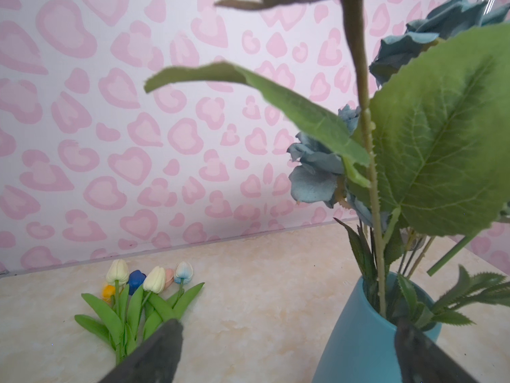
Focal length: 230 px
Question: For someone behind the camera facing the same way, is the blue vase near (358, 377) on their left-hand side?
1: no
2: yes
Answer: 1

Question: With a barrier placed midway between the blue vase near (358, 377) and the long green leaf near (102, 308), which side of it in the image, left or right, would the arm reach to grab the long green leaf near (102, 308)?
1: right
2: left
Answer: 2

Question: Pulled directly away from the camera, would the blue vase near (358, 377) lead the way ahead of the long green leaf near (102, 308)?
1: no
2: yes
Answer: 1

